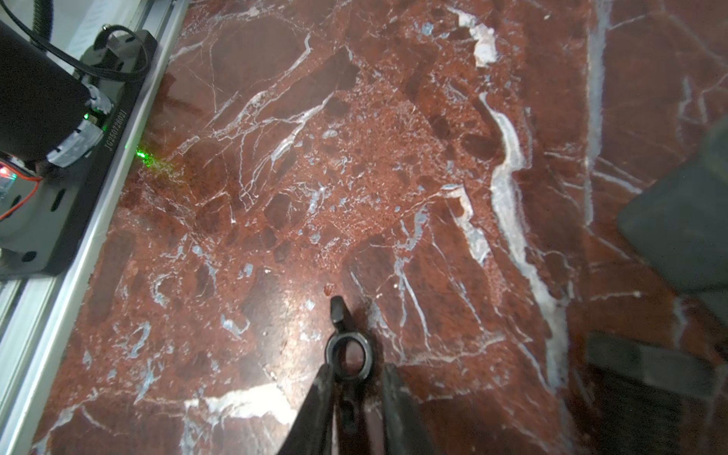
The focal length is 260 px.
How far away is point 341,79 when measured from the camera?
0.164 metres

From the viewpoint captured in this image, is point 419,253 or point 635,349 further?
point 419,253

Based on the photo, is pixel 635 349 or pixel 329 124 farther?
pixel 329 124

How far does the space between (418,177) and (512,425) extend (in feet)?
0.320

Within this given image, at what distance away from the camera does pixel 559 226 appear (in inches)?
4.13

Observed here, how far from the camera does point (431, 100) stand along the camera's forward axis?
5.58 inches

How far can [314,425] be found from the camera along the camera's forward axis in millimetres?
65

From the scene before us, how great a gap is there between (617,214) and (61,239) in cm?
28.5

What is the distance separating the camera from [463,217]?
11.5cm

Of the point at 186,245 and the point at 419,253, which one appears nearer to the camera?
the point at 419,253

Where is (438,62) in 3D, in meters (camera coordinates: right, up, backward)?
(0.049, 0.092, -0.150)

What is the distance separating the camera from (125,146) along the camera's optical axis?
18.7 centimetres

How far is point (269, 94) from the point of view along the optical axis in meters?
0.173

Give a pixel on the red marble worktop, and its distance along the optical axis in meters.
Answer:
(276, 157), 0.152 meters

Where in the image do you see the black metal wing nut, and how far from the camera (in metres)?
(349, 355), 0.105 metres

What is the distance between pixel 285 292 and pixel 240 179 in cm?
7.3

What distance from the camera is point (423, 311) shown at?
10.5 centimetres

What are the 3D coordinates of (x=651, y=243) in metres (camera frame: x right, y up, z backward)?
(0.099, -0.004, -0.085)

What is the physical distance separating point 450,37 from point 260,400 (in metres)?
0.207
